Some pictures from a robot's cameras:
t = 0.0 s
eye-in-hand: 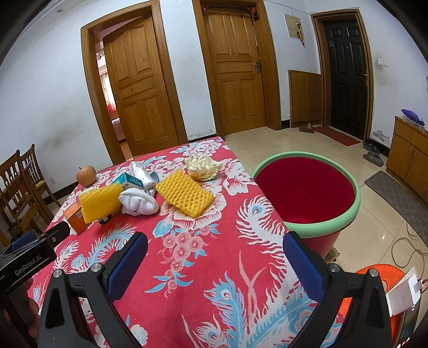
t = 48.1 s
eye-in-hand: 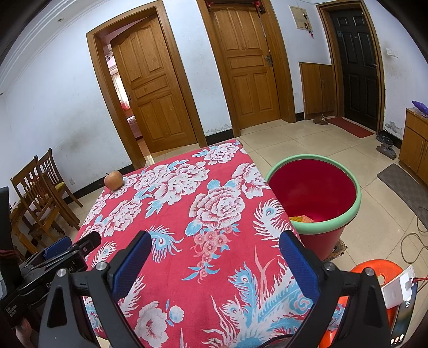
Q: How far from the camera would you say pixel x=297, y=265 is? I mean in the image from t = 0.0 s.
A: 83 millimeters.
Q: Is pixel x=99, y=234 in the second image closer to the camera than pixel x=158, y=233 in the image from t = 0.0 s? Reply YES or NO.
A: YES.
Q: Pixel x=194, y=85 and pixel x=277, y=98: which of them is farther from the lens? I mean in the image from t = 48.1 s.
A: Pixel x=277, y=98.
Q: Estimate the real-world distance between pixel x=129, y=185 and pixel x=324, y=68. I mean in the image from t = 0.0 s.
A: 2932 millimeters.
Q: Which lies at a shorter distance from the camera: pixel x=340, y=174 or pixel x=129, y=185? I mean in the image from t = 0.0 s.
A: Pixel x=129, y=185.
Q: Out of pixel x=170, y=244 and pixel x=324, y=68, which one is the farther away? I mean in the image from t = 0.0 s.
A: Pixel x=324, y=68.
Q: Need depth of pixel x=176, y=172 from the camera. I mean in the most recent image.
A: 480 millimeters.
